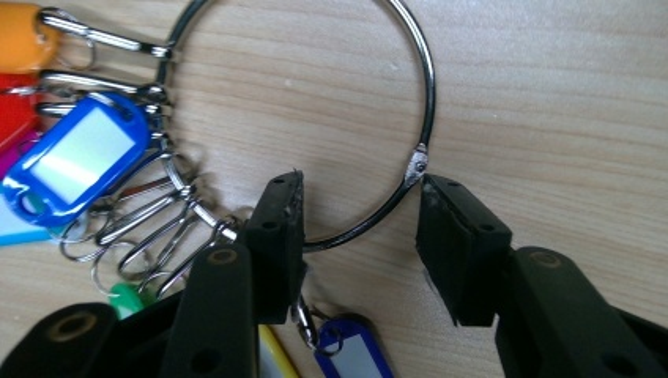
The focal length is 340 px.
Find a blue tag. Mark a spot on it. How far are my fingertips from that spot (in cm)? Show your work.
Where the fingertips would meet: at (360, 208), depth ≈ 11.2 cm
Blue tag: at (93, 145), depth ≈ 10.0 cm
Ahead = object depth - fingertip depth = 10.0 - 11.2 = -1.2 cm
Right of the fingertips ≈ -7.9 cm
Down from the fingertips ≈ -1.9 cm
Total distance = √(ahead² + right² + down²) = √((-1.2)² + (-7.9)² + (-1.9)²) = 8.2 cm
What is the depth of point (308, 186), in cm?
11.2
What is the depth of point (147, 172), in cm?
11.3
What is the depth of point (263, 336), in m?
0.12
